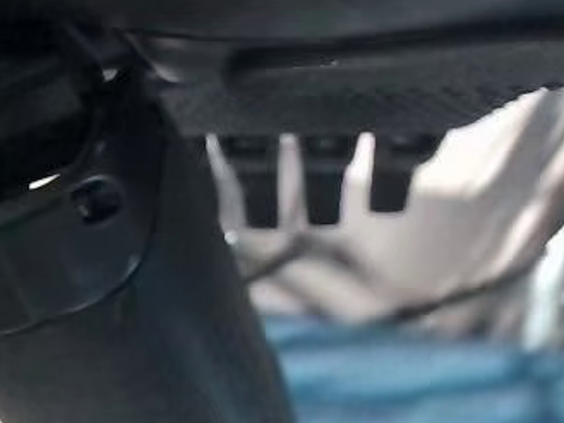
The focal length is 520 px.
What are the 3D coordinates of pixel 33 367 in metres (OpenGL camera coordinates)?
(-0.030, -0.018, -0.058)

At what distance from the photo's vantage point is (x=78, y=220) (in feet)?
0.180

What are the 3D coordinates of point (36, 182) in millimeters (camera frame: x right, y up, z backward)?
(-26, 3, -56)

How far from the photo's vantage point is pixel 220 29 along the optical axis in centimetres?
5.6

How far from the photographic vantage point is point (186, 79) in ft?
0.219

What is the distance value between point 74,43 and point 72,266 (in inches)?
0.89

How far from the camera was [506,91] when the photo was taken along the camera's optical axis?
0.223ft

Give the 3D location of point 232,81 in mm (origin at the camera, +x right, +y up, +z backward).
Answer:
(-6, 16, -67)

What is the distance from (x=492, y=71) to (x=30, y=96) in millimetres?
51

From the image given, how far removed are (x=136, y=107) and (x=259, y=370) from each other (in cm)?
4.3

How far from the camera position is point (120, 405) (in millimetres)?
63

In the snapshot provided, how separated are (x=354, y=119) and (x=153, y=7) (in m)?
0.034

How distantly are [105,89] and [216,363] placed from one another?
37mm

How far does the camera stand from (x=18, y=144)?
0.184 ft

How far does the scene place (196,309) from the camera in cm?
6.5

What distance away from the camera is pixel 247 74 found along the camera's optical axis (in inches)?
2.59

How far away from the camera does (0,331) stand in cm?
5.6

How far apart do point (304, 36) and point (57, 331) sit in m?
0.042
